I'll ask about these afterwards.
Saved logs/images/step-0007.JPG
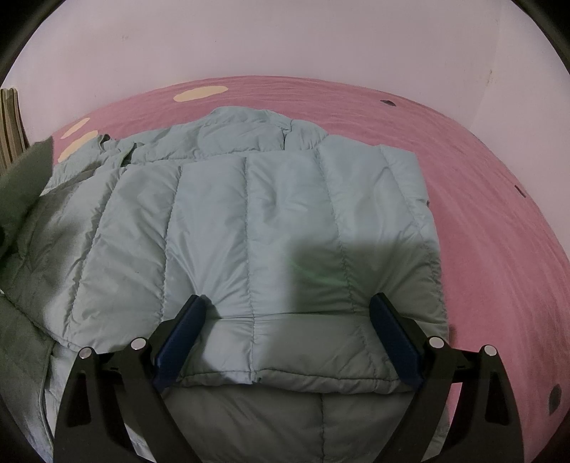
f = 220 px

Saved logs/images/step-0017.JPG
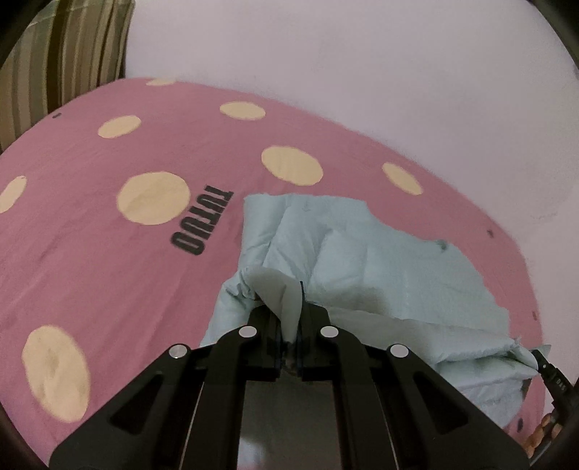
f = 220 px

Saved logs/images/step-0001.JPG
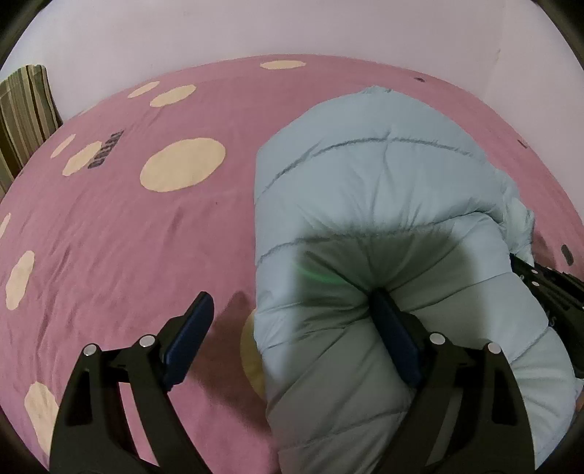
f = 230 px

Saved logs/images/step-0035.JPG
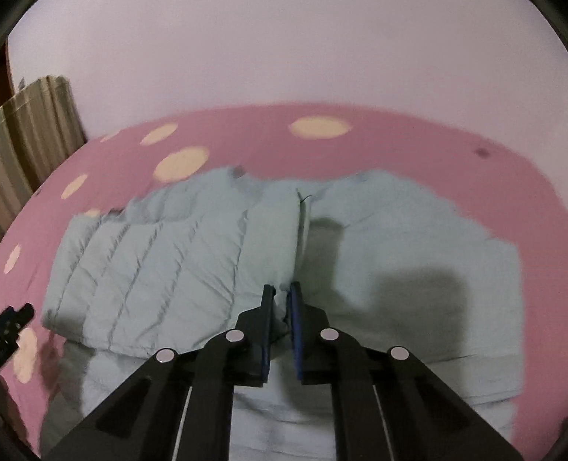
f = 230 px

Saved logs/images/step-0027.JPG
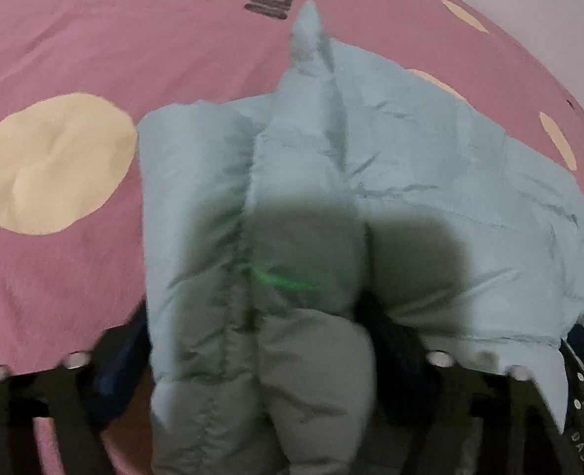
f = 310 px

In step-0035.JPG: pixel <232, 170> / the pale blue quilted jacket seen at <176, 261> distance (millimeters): 147
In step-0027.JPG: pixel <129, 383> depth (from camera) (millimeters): 73
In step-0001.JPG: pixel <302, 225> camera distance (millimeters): 101
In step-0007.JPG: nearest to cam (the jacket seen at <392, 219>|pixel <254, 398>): pixel <254, 398>
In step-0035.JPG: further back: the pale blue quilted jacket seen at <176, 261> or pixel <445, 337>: pale blue quilted jacket seen at <176, 261>
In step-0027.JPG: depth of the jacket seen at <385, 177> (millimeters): 132
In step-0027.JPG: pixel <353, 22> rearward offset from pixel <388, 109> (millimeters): 103
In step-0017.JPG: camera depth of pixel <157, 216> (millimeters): 237
